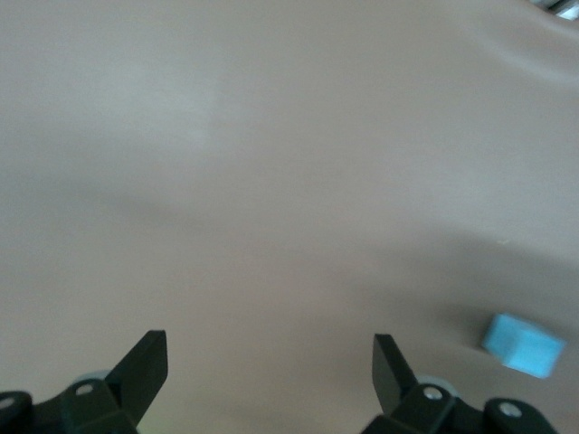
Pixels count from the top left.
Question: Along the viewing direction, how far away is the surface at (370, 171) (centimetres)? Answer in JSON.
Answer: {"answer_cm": 53.0}

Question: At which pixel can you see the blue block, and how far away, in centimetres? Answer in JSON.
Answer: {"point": [520, 344], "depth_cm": 48.6}

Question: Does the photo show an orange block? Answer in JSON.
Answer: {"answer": false}

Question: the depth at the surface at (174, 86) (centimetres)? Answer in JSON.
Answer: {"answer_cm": 52.9}

